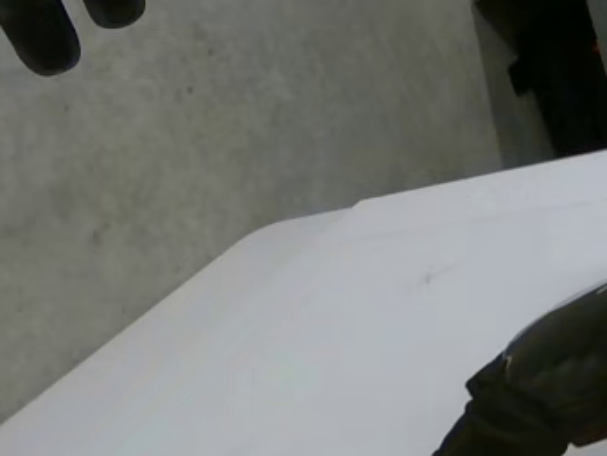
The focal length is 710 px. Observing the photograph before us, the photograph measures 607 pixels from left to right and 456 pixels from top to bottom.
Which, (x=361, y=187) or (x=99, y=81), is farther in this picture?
(x=361, y=187)

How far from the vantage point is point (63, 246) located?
2.510ft

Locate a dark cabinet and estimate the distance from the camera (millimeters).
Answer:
(557,65), 1871 millimeters

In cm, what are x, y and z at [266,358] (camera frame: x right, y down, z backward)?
(-2.9, 10.4, -56.4)

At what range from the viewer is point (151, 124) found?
0.882 metres

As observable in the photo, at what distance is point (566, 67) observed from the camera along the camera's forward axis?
1871mm

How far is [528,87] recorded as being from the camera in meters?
1.890

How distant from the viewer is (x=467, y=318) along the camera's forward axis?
487 mm

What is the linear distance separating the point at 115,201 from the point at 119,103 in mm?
121

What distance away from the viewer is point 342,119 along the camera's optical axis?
1197 millimetres

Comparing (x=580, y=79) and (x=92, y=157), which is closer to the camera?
(x=92, y=157)

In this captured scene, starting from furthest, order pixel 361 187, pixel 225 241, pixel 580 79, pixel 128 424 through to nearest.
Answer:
pixel 580 79
pixel 361 187
pixel 225 241
pixel 128 424

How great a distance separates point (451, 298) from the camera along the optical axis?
0.524m

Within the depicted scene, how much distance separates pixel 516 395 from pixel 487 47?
1.626m

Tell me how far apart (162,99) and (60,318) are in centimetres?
30.9

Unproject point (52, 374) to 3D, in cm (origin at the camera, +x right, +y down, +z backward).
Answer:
(-25.9, 15.2, -73.5)

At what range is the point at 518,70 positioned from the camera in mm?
1841

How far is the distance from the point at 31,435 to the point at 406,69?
1.015 m
